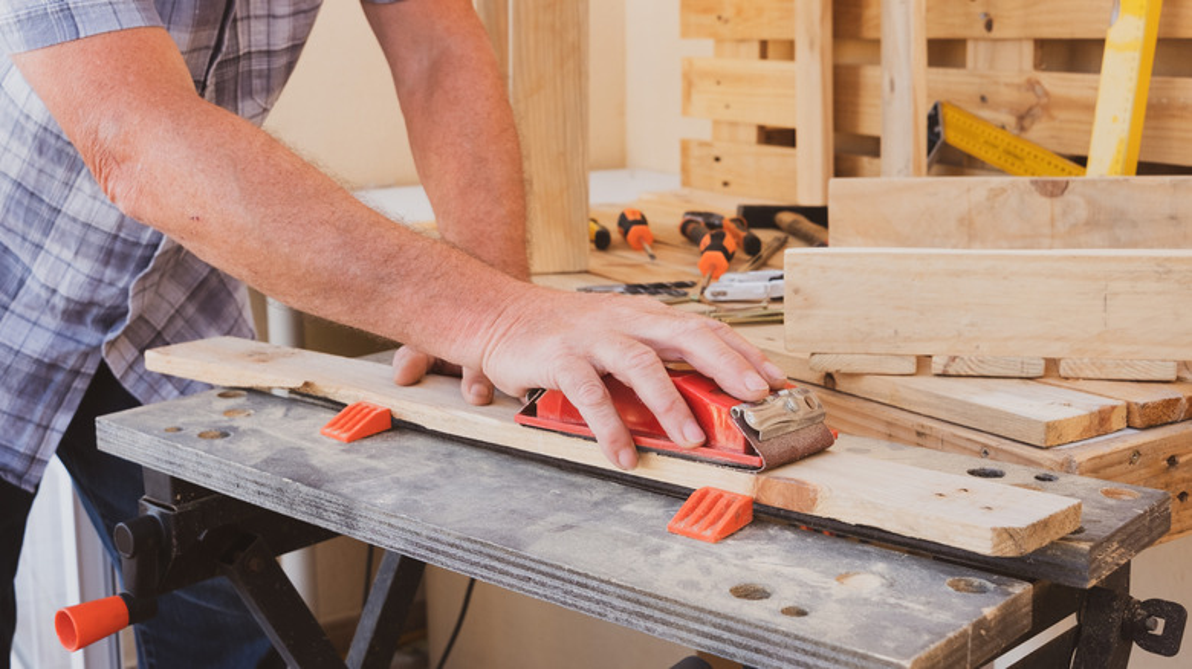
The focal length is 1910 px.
The z-distance from the camera to the red clamp peg at x=358, y=422 is 1.38 m.
As far as I can tell, the wooden plank at x=780, y=491 is 1.19 m from the camera.
